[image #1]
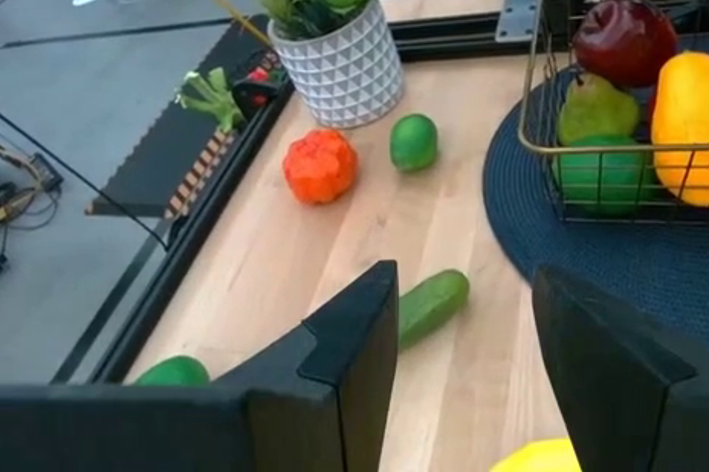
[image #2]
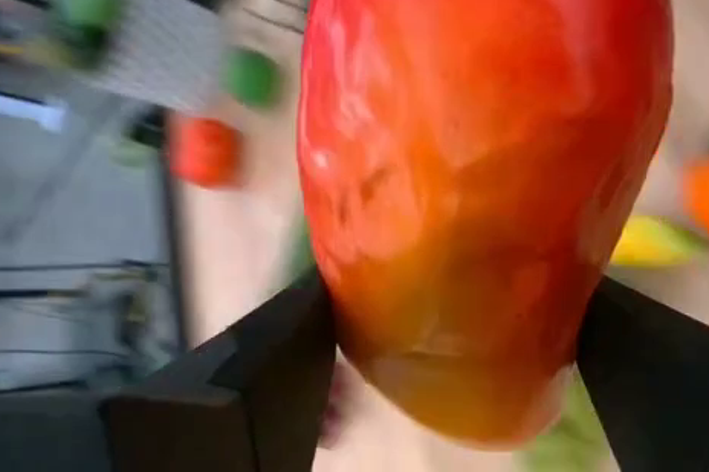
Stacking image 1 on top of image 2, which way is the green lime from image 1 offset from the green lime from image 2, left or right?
right

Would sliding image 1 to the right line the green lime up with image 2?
no

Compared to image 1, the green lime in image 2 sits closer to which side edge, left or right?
left

